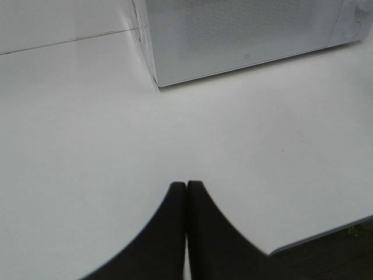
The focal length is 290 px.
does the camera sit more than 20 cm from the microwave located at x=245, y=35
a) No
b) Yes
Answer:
b
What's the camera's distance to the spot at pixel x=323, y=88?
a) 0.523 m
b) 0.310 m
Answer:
a
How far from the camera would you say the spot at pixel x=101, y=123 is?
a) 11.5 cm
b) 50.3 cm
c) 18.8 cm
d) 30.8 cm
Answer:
b
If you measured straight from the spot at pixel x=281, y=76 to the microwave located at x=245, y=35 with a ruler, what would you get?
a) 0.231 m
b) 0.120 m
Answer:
b
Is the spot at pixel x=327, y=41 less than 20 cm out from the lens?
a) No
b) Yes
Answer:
a
